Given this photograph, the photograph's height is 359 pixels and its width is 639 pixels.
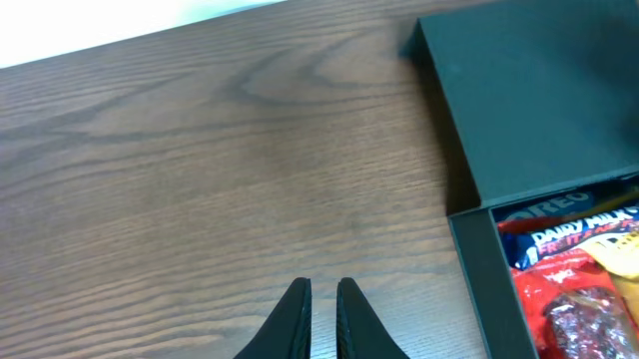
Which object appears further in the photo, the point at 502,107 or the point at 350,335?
the point at 502,107

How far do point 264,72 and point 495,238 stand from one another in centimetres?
29.0

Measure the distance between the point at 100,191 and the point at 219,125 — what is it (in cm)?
14.5

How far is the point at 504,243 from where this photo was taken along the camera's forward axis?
28.1cm

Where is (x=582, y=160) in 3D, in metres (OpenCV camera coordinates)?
(0.214, -0.016, 0.263)

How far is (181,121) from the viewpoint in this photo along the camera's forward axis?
14.17 inches

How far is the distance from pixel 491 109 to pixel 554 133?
0.055 meters

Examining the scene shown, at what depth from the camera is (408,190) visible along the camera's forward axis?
343 millimetres

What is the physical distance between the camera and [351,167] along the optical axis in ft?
1.144

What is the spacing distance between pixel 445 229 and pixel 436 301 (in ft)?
0.237

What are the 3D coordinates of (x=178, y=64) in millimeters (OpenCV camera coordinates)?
(-167, -134, 373)

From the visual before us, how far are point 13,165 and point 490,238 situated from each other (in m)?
0.488

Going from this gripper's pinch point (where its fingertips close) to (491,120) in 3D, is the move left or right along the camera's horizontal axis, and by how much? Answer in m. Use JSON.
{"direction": "right", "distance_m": 0.144}

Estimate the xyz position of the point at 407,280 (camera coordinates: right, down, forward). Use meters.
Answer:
(0.086, 0.102, 0.326)

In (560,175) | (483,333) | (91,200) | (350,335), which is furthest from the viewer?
(91,200)

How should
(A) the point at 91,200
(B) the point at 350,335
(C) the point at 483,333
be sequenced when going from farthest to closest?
(A) the point at 91,200, (C) the point at 483,333, (B) the point at 350,335

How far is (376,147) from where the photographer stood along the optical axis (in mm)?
353

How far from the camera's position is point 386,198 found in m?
0.342

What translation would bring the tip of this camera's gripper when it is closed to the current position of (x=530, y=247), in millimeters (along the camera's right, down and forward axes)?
(171, 22, 167)

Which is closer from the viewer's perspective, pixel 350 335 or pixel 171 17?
pixel 350 335

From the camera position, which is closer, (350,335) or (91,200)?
(350,335)

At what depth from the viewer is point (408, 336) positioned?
1.037 ft

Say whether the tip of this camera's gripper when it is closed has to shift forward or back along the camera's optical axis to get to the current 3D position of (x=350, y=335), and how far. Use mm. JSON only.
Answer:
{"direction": "back", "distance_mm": 33}

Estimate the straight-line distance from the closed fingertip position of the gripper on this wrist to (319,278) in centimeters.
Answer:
24.1

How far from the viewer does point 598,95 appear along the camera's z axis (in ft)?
0.904

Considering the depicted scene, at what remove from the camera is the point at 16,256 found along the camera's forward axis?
33.2cm

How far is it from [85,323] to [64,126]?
214 mm
